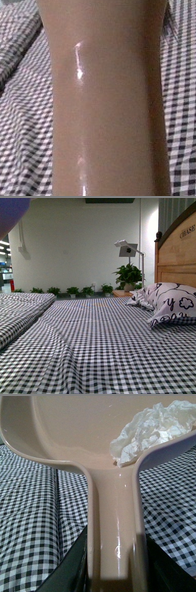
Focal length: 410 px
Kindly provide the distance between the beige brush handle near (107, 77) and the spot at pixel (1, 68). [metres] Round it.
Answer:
~1.20 m.
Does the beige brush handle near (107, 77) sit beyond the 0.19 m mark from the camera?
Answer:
No.
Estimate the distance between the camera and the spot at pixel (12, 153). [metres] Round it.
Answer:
~0.86 m.
